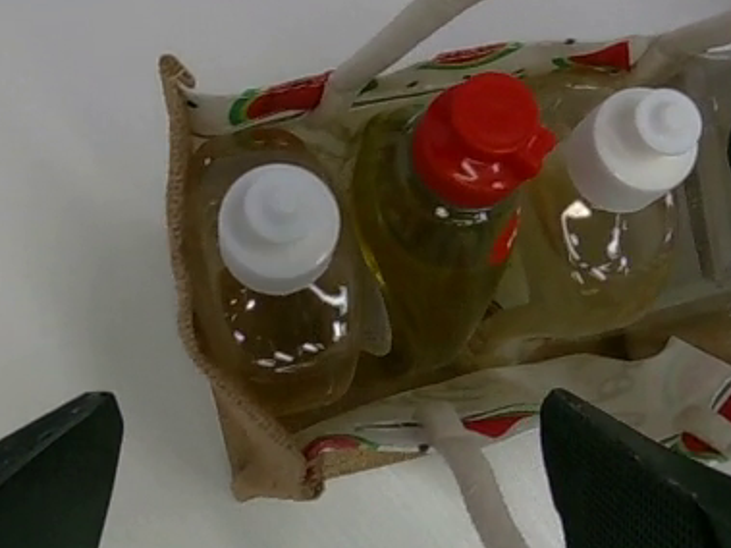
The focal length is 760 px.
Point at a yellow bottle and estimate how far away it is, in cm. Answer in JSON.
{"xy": [444, 166], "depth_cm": 17.9}
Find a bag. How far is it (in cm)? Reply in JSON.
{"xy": [332, 95], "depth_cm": 22.4}
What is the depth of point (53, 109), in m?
0.370
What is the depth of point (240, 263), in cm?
18.5
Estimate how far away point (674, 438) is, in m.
0.254
